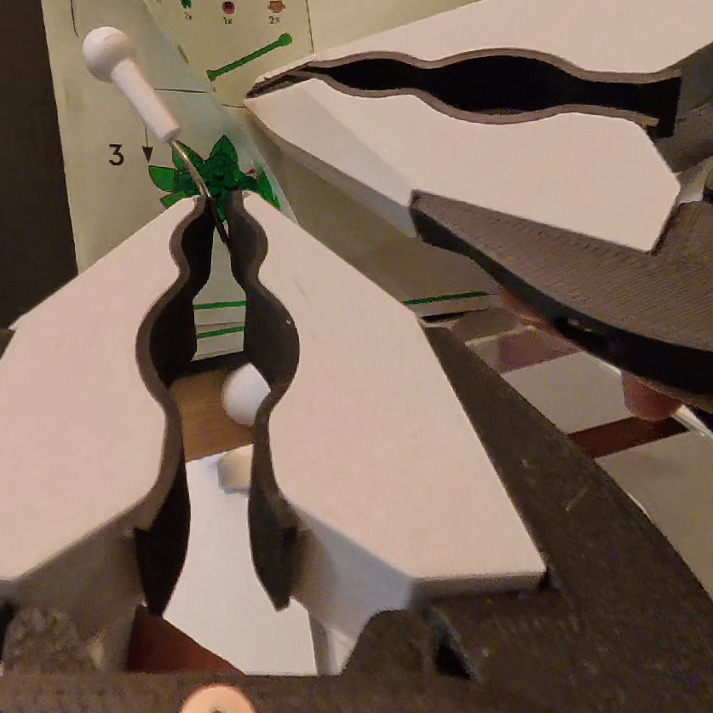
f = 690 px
measured depth of the spot at (415, 480) (centimetres): 8
the spot at (439, 71) distance to camera (centimetres): 14
depth reading for the spot at (705, 235) (centimetres): 11
the spot at (695, 9) distance from viewpoint (centimetres): 13
nearer the camera, the spot at (60, 527) or the spot at (561, 62): spot at (60, 527)
